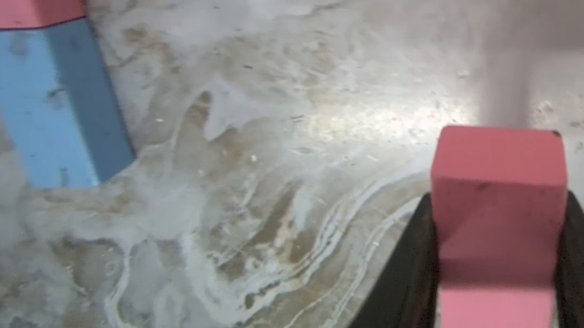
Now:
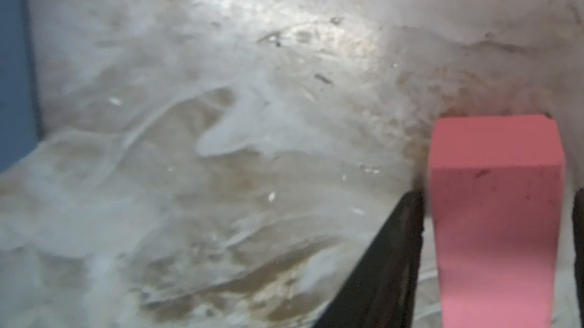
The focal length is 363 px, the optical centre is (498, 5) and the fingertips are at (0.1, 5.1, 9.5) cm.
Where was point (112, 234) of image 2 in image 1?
[184, 215]
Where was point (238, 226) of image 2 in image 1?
[245, 187]
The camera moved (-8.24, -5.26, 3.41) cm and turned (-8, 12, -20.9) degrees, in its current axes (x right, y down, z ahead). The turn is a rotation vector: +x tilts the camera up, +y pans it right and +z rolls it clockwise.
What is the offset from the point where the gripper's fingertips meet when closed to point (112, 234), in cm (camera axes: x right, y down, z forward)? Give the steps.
Match in image 1: (184, 215)
Lens distortion: small
With the camera's turn undone = (184, 215) rotated by (8, -12, 20.9) degrees = (-19, 35)
Disparity in y = 35 - 234 = -199 px
Pixels from centre = 35 - 5 = 30 px
Depth = (focal length * move down - pixels from centre * move ahead) / disparity = (363 * (-5.26) - 30 * 3.41) / (-199) = (-1909.38 - 102.3) / (-199) = -2011.68 / (-199) = 10.1 cm
Right of the camera ≈ -10.8 cm
Down from the camera ≈ 6.0 cm
From the fingertips = (right, down, depth) - fingertips = (-10.8, 6.0, 10.1) - (0.1, 5.1, 9.5) = (-10.9, 0.9, 0.6) cm
Would the fingertips close on that exact spot? no
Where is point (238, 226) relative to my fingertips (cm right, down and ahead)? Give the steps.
Match in image 1: (245, 187)
Lens distortion: small
With the camera's turn undone = (245, 187) rotated by (8, -12, 20.9) degrees = (76, 28)
Disparity in y = 28 - 226 = -198 px
Pixels from centre = 28 - 5 = 23 px
Depth = (focal length * move down - pixels from centre * move ahead) / disparity = (363 * (-5.26) - 23 * 3.41) / (-198) = (-1909.38 - 78.43) / (-198) = -1987.81 / (-198) = 10.0 cm
Right of the camera ≈ -7.2 cm
Down from the camera ≈ 5.7 cm
From the fingertips = (right, down, depth) - fingertips = (-7.2, 5.7, 10.0) - (0.1, 5.1, 9.5) = (-7.3, 0.6, 0.5) cm
Would the fingertips close on that exact spot? no
